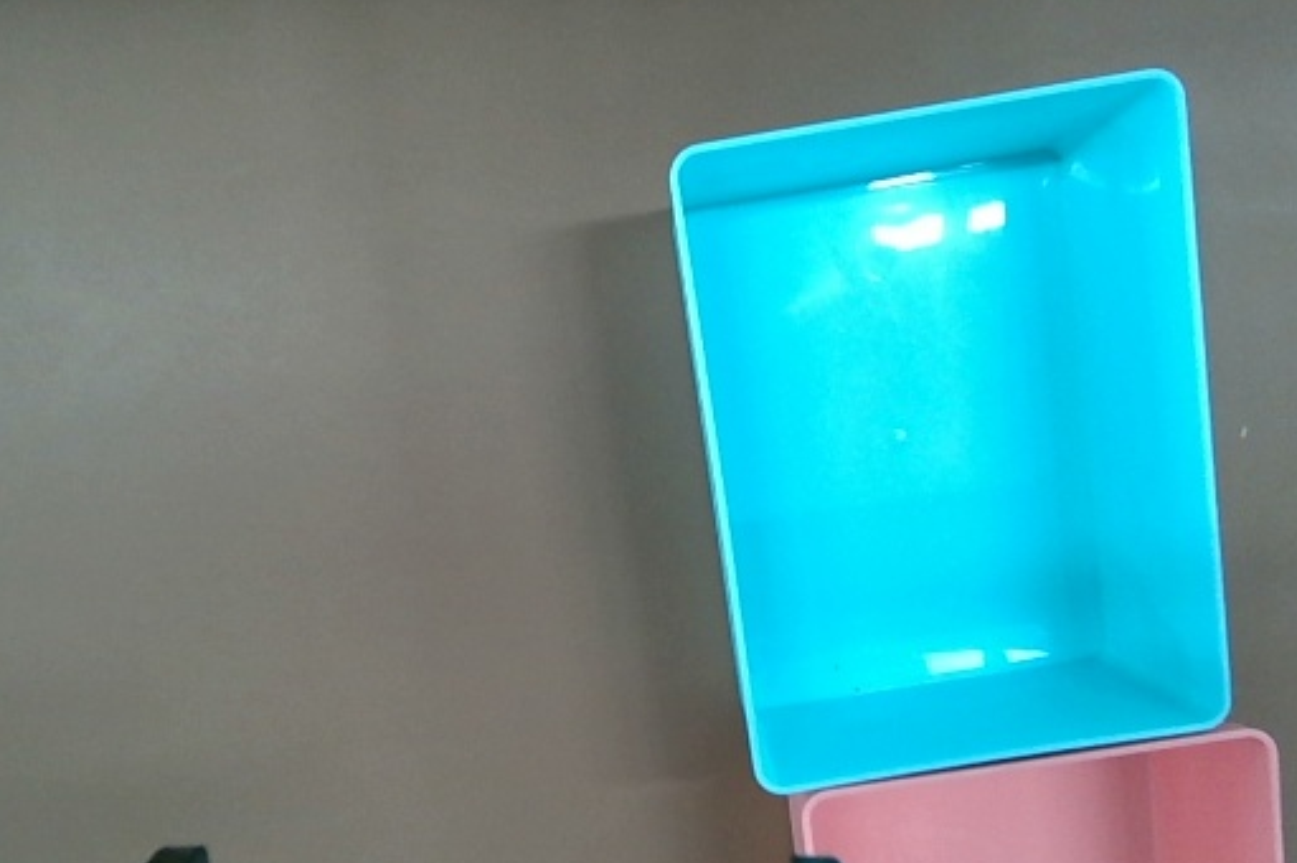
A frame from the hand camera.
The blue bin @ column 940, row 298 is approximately 25.0cm in width.
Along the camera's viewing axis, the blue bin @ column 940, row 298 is 56.1cm out.
